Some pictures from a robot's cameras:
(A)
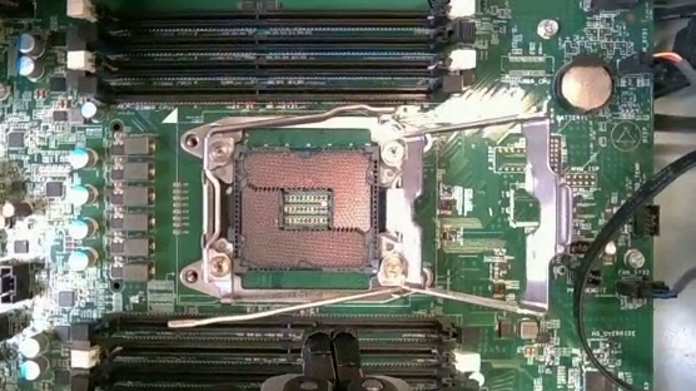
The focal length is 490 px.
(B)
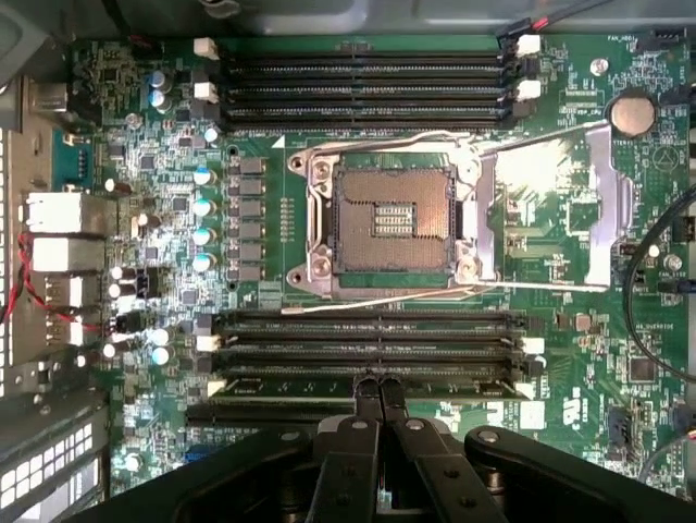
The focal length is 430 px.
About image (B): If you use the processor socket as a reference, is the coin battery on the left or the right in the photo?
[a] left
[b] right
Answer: b
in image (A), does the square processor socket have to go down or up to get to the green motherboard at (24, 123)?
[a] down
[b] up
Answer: b
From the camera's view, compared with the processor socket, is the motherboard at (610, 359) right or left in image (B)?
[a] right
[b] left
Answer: a
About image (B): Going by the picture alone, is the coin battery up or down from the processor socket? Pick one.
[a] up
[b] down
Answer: a
